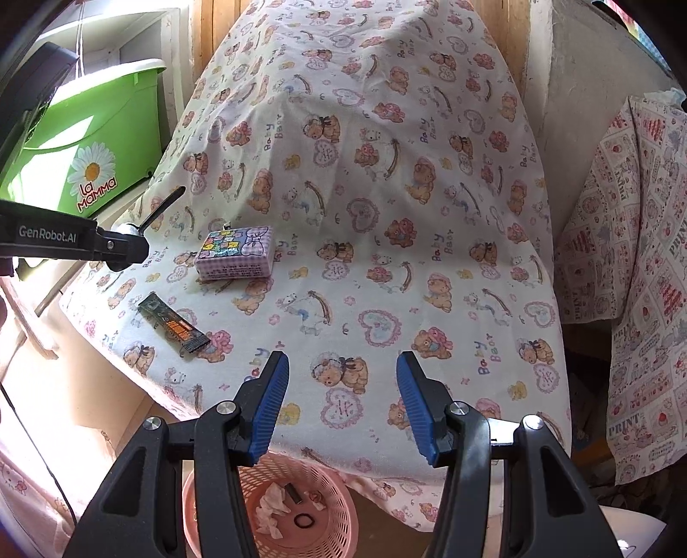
Let me know the depth of the surface at (403, 253). (in cm) Roughly is fine.

27 centimeters

From the camera's point of view, which is nearer: the surface at (415, 423) or the surface at (466, 104)?

The surface at (415, 423)

The surface at (318, 367) and the surface at (466, 104): distance? (in cm) Roughly is fine.

34 centimeters

Give the depth of the surface at (296, 86) relative to the camera. (in cm) Roughly is fine.

21 centimeters

i need the depth for the surface at (441, 210)
(in cm) Roughly is fine.

25 centimeters

What is the depth value of the surface at (318, 367)? (in cm) Roughly is fine.

18 centimeters

The surface at (513, 441) is less than 3 centimeters from camera, true? Reply YES or NO.

NO

